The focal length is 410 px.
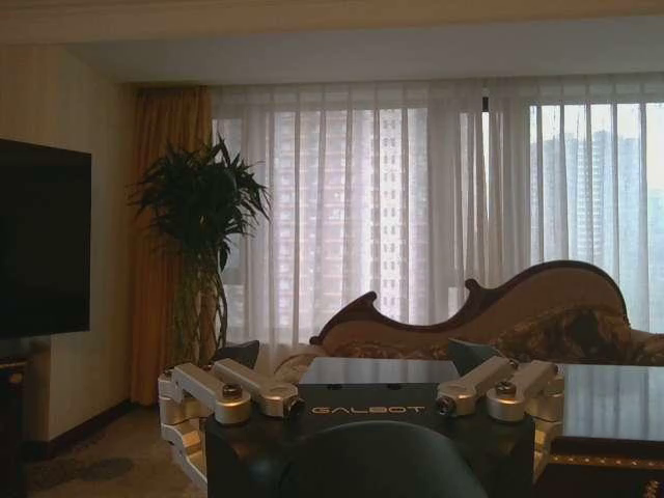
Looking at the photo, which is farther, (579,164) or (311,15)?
(579,164)

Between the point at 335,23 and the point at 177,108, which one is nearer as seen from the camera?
the point at 335,23

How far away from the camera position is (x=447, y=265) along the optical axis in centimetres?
285.2

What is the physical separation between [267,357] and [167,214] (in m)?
1.255

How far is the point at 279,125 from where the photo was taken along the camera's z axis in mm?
2967

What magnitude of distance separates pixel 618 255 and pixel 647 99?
1.097 m

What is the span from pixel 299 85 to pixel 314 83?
0.374ft

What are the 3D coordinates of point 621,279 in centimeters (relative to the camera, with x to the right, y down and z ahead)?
(195.4, 17.3, 273.7)

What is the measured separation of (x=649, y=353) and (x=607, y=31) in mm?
1601

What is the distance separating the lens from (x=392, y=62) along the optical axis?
245.2 cm

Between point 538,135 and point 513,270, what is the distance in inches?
37.99

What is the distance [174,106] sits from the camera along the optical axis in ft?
9.410

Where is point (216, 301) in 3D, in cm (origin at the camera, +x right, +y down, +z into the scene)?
(-66.4, 26.8, 231.9)

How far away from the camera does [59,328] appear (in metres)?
2.032

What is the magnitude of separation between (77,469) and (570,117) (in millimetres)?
3689

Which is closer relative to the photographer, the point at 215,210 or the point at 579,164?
the point at 215,210

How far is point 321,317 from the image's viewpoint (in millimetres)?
2910

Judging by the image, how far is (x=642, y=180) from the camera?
275.9cm

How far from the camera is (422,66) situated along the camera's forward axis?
2.524 m

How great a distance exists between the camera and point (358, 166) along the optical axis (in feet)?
9.560

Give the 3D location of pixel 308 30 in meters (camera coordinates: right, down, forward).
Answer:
(-0.125, -1.134, 2.059)
